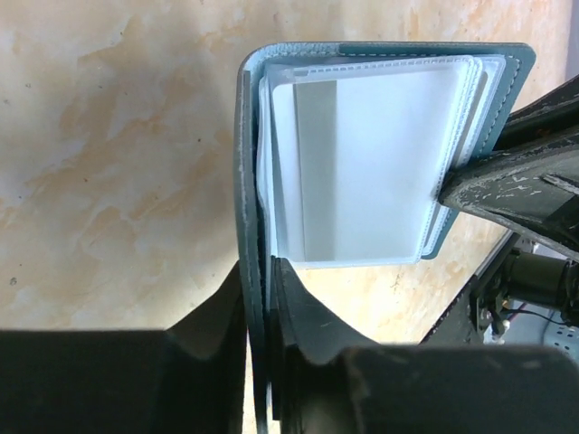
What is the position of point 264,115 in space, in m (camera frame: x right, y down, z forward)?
(-0.007, -0.030, 0.114)

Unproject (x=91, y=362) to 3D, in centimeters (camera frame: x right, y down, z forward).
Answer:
(-1.6, 1.2, 3.1)

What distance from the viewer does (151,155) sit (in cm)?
15.4

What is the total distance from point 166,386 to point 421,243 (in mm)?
149

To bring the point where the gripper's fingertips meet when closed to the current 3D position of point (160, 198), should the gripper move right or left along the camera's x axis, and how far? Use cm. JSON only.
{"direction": "left", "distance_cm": 4.4}

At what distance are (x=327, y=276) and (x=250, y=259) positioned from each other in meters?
0.162

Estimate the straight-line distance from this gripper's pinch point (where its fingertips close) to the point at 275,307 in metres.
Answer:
0.046

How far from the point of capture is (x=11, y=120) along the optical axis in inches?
4.63

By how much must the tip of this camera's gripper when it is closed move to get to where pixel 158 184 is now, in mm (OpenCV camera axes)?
(-44, -33, 10)

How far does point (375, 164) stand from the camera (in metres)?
0.137

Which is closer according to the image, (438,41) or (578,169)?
(578,169)

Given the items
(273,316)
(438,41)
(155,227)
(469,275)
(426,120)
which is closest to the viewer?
(273,316)

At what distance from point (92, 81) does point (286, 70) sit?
0.073 meters

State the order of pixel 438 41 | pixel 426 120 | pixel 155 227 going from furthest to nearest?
1. pixel 438 41
2. pixel 155 227
3. pixel 426 120

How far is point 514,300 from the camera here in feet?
1.770

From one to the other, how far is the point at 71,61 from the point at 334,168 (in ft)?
0.317

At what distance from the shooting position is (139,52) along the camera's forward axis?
143 mm

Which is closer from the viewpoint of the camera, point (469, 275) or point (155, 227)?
point (155, 227)

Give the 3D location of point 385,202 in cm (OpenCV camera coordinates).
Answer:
(3.6, -0.5, 15.0)

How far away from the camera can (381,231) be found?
16.0 cm

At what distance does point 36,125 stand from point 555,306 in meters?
0.538

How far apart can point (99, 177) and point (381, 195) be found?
10.5cm

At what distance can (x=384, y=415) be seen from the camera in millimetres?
32

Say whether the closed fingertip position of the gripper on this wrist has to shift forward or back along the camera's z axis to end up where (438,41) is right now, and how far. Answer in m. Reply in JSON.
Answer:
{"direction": "forward", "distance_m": 0.158}

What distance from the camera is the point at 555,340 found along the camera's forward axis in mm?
773

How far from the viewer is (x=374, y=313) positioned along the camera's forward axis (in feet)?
1.011

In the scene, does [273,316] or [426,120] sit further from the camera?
[426,120]
